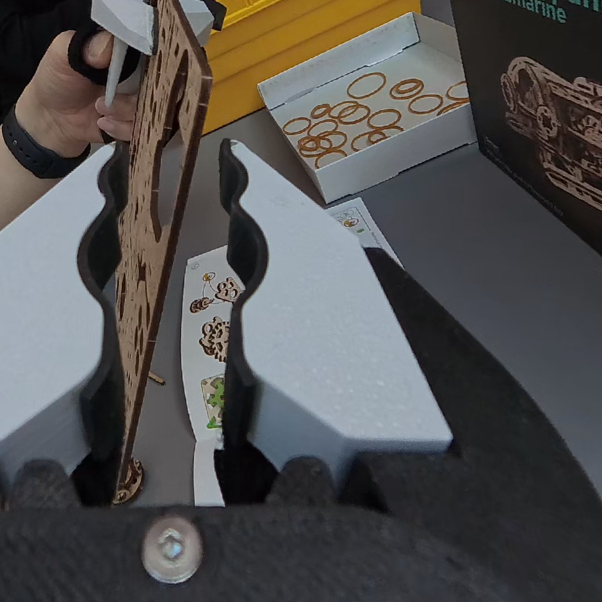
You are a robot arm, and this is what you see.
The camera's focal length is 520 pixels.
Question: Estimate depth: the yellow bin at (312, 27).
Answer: 0.478 m

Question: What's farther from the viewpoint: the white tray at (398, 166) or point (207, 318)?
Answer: the white tray at (398, 166)

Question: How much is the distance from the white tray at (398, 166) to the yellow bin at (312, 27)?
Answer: 0.195 m

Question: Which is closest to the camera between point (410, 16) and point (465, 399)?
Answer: point (465, 399)

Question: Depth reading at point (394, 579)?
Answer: 0.058 m

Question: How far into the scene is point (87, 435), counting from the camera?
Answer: 0.073 m

